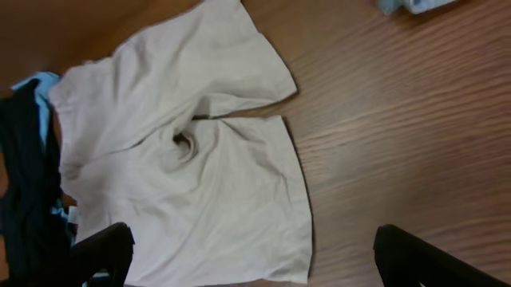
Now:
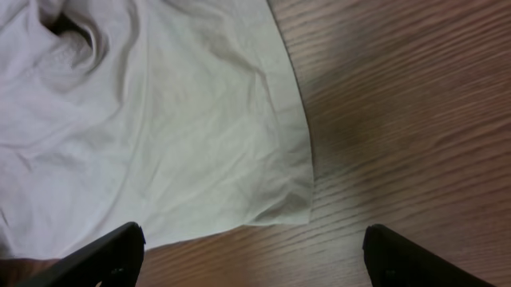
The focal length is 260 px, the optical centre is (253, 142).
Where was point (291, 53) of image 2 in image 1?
[302, 167]
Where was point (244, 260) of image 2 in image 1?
out of view
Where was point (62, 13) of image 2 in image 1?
[181, 132]
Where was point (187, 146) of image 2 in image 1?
[234, 215]
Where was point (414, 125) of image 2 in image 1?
[380, 223]
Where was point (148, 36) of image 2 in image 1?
[223, 147]
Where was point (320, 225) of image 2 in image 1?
out of view
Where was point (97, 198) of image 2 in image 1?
[171, 242]
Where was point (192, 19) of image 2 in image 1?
[248, 141]
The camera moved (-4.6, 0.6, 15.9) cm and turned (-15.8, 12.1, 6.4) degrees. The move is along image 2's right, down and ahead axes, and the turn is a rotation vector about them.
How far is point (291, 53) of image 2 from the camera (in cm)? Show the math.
Match in image 1: (302, 167)
Lens distortion: small
Corrected for the turn = (302, 167) rotated by (15.8, -12.1, -6.4) degrees = (245, 92)
Parallax in x = 245 - 291 = -46 px
Pixels from centre = 245 - 253 = -8 px
Depth = (focal length × move right - pixels from centre × move ahead) / parallax = (260 × (-4.6) - (-8) × 15.9) / (-46) = (-1196 - (-127.2)) / (-46) = -1068.8 / (-46) = 23.2 cm
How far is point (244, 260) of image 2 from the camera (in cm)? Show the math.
Match in image 1: out of view, so can't triangulate
Estimated depth ≈ 30.8 cm
